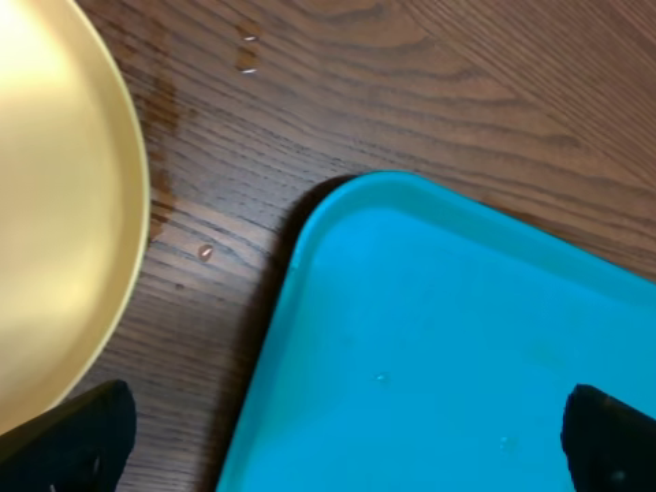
Question: Distance of point 301,362 from the lens?
(1) 70.1 centimeters
(2) 37.2 centimeters
(3) 131.9 centimeters
(4) 19.8 centimeters
Answer: 4

Question: between point 129,324 and point 457,264 which is further from camera
(1) point 457,264
(2) point 129,324
Answer: 1

Question: Depth check: which is nearer the camera, point 294,412 or point 509,198?
(1) point 509,198
(2) point 294,412
Answer: 2

Question: What's the range from the camera to point 133,463?
(1) 17.6 centimeters
(2) 8.7 centimeters
Answer: 1

Question: How far into the scene is point 436,401, counting from the camera?
(1) 14.0 centimeters
(2) 22.5 centimeters
Answer: 2

Question: How far do you reckon point 457,264 is from point 436,401?
(1) 4.0 centimeters
(2) 7.1 centimeters
Answer: 2

Question: Kindly provide the distance between point 294,412 and point 133,463.
(1) 6.6 centimeters
(2) 4.1 centimeters
Answer: 1

